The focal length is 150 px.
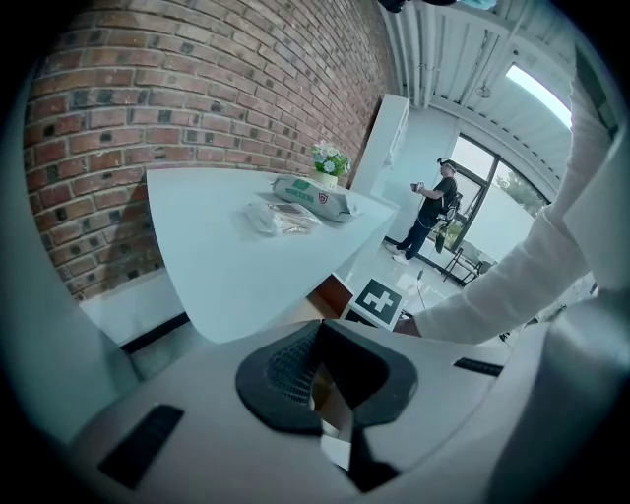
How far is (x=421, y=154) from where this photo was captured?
6.690ft

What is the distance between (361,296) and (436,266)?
3.095 metres

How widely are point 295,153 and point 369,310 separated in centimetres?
91.2

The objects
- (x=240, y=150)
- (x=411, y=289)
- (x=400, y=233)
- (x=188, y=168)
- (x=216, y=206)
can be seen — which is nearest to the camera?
(x=216, y=206)

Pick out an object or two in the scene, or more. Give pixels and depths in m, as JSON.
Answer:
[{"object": "drawer", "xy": [330, 294], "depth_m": 0.437}, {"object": "person", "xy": [433, 202], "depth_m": 1.653}]

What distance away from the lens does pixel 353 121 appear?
1.053 meters

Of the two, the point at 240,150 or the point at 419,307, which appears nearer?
the point at 240,150

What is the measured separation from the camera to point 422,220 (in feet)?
6.091

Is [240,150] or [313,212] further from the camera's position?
[240,150]

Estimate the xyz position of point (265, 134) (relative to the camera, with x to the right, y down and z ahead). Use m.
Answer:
(-0.239, -0.533, 0.559)

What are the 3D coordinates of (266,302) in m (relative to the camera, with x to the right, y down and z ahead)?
(-0.036, 0.036, 0.097)

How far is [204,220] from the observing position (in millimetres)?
151

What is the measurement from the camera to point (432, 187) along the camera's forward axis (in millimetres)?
2158

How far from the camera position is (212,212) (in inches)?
6.92

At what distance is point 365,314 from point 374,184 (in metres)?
1.747

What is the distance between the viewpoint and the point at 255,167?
0.625 meters

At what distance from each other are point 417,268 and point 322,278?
102.43 inches

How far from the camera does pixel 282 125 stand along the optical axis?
1.957 ft
